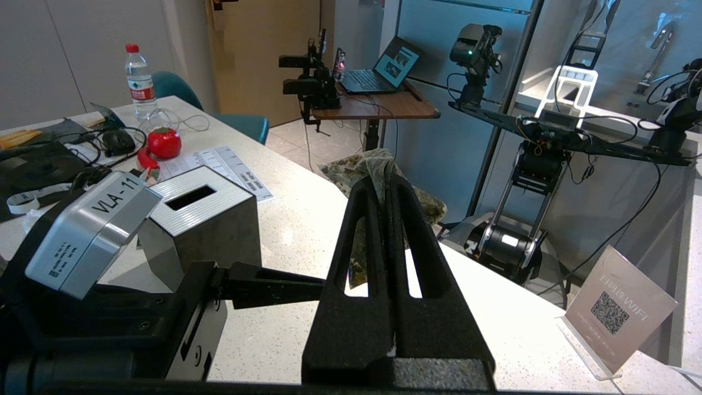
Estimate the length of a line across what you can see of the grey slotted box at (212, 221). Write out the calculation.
True size ≈ 19.4 cm
Edges: (140, 243), (257, 208)
Size in the image = √((257 − 140)² + (243 − 208)²) = 122 px
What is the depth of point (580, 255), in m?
1.562
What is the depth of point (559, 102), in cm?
120.6
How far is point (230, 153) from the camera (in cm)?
95.7
